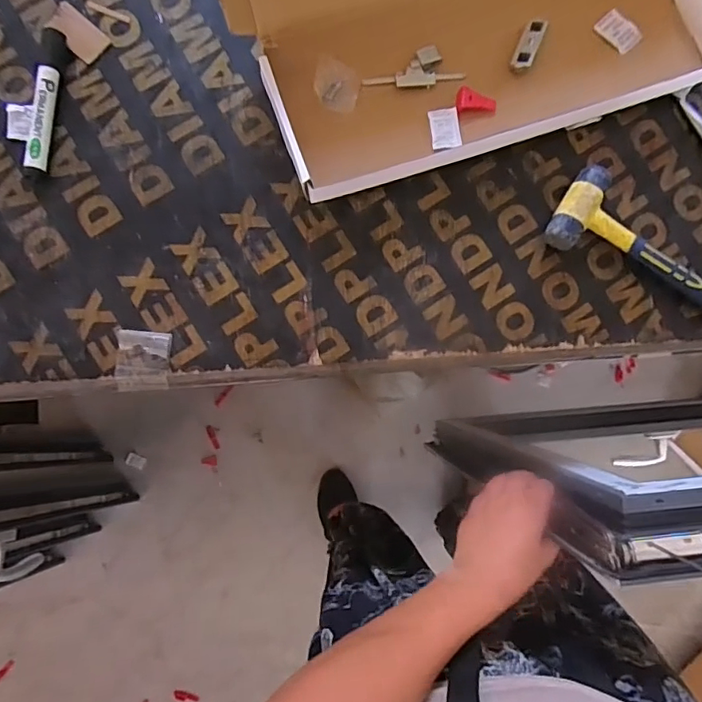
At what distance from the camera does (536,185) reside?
1.577 feet

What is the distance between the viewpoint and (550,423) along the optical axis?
1031mm

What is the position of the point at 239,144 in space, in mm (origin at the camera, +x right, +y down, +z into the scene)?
(-102, -189, 474)

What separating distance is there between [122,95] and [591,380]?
1263 mm

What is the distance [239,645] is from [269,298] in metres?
1.041

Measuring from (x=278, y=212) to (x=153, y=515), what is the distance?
985 millimetres

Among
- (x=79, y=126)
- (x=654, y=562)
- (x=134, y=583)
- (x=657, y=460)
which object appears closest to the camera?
(x=654, y=562)

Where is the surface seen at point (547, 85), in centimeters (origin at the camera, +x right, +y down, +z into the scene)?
(18.7, -25.2, 49.2)

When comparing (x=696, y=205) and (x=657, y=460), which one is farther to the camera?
(x=657, y=460)

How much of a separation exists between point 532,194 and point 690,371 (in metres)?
1.140

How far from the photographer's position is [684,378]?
53.26 inches

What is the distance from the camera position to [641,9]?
50.6cm

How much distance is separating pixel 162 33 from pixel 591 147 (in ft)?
1.360

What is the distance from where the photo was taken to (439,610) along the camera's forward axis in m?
0.396

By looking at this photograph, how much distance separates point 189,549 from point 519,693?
100.9cm

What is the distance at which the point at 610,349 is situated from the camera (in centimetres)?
48.9

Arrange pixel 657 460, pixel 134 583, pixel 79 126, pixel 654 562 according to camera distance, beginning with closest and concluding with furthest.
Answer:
pixel 654 562 → pixel 79 126 → pixel 657 460 → pixel 134 583

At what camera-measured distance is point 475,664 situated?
391 millimetres

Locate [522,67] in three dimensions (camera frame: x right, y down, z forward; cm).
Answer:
(16.0, -26.5, 48.5)

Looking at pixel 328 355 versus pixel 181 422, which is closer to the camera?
pixel 328 355

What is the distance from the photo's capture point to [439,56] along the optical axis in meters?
0.478

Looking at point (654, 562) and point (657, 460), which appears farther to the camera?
point (657, 460)

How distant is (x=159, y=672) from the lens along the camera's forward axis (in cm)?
120.4
